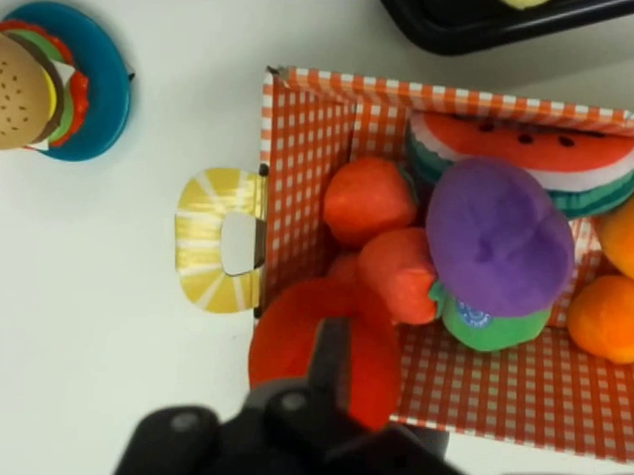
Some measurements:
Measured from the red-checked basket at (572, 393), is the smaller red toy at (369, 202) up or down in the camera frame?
Up.
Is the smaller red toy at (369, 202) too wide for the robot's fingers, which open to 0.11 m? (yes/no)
No.
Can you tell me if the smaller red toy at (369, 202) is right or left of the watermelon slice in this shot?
Left.
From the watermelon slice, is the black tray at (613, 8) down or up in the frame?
Up.
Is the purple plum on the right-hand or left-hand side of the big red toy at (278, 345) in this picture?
Right.
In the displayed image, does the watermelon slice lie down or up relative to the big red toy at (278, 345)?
Up.
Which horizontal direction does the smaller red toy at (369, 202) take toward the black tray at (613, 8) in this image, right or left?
Right.
